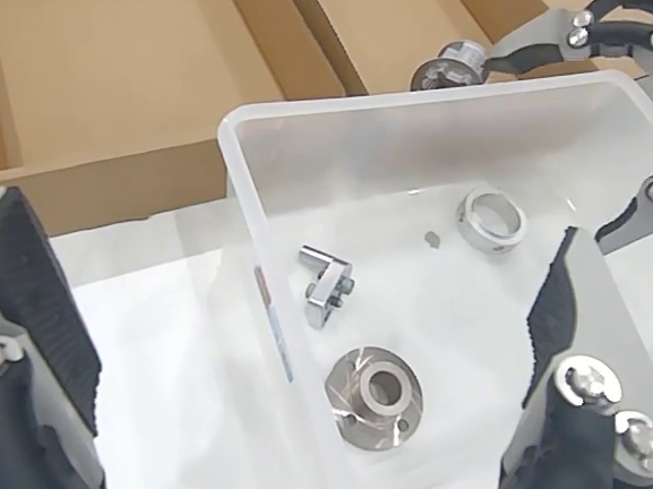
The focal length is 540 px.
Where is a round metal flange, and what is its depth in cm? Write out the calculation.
Location: (374, 394)
Endpoints: (359, 349), (393, 448)
Span in pixels = √((393 − 359)² + (448 − 349)²) = 105 px
Real span ≈ 5.6 cm
Distance = focal length × real span ÷ span in pixels = 540 × 5.6 ÷ 105 = 28.8 cm
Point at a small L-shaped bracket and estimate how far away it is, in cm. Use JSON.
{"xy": [323, 282], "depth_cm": 33.4}
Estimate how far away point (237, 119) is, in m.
0.29
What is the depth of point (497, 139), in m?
0.39
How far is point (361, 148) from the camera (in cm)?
34.4
